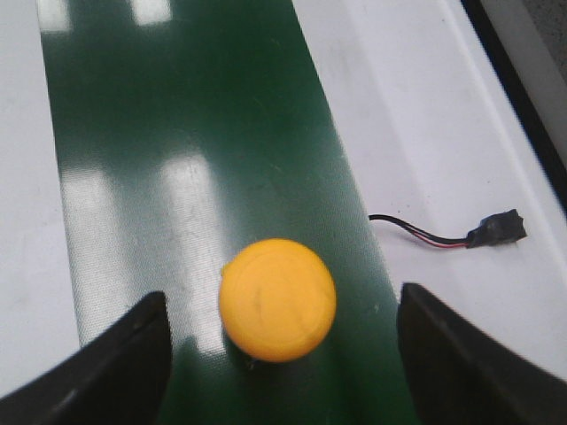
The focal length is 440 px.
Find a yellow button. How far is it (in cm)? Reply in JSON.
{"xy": [276, 300], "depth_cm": 14.1}
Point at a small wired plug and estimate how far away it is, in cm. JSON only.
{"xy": [496, 230], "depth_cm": 30.4}
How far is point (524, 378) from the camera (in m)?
0.072
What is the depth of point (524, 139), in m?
0.345
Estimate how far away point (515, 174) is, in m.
0.333
